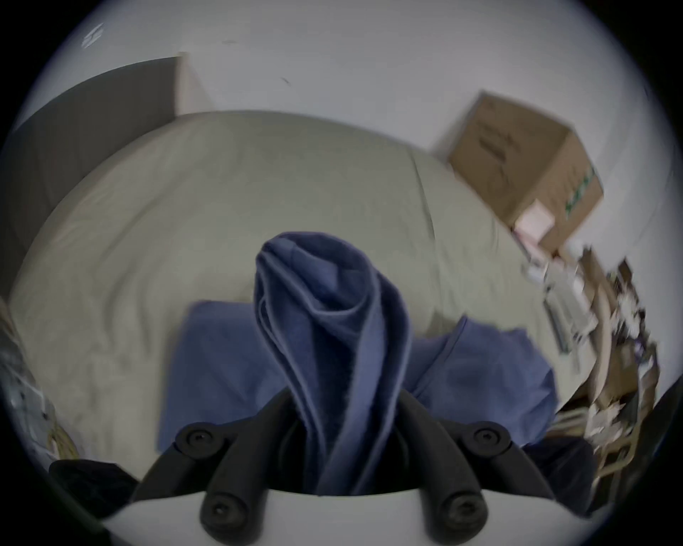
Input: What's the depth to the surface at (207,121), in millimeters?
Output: Around 460 millimeters.
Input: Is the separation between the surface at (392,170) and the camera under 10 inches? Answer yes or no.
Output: no
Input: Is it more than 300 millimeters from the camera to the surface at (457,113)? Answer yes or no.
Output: yes
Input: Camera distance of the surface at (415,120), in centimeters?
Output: It's roughly 78.1 centimeters from the lens.
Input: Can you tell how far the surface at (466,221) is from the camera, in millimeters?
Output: I'd say 406 millimeters.
